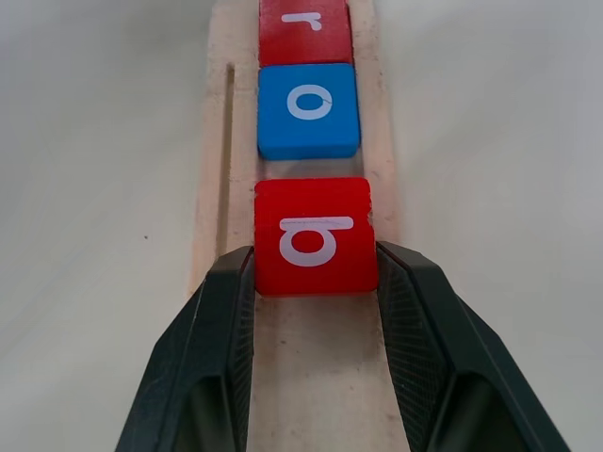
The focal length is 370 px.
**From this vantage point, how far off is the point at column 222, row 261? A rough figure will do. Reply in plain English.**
The range from the camera to the point at column 222, row 261 is 3 in.

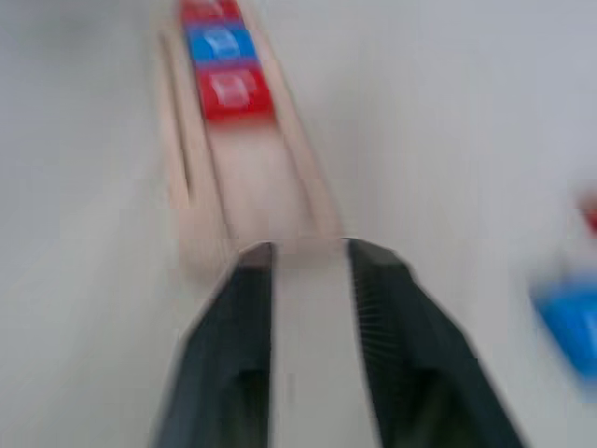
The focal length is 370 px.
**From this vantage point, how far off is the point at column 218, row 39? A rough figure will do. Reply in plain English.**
The range from the camera to the point at column 218, row 39 is 7 in.

